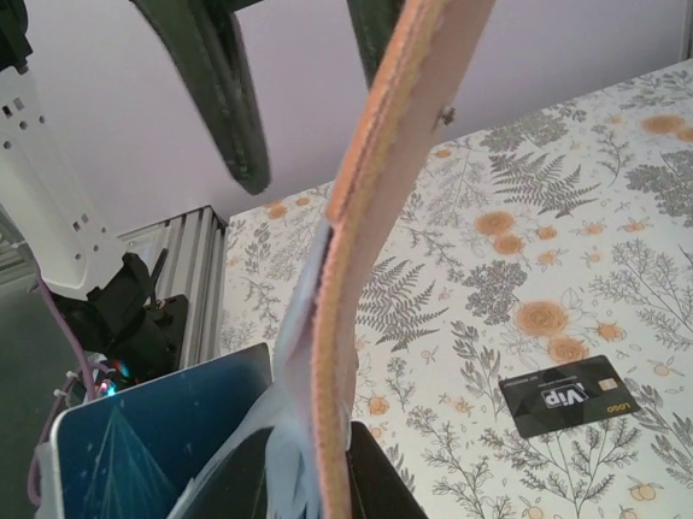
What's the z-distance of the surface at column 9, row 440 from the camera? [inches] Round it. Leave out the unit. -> 21
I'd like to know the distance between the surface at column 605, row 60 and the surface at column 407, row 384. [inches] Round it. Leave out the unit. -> 22
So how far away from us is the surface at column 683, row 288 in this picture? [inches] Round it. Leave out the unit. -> 18
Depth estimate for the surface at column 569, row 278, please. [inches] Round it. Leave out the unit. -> 20
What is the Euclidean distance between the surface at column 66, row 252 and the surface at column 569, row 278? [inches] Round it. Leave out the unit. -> 18
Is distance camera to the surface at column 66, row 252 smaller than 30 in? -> yes
